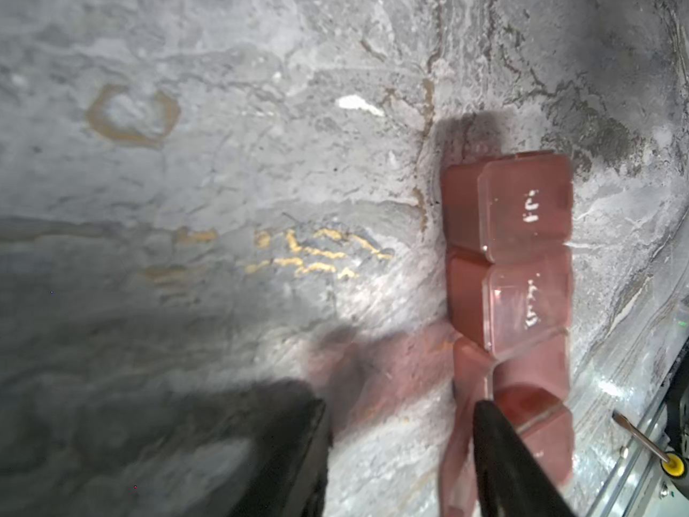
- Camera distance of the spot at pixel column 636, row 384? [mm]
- 232mm
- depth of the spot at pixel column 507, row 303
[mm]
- 105mm
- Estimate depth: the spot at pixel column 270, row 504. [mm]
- 72mm
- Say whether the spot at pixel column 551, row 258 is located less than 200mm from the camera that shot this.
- Yes
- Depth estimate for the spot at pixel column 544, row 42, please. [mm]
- 131mm
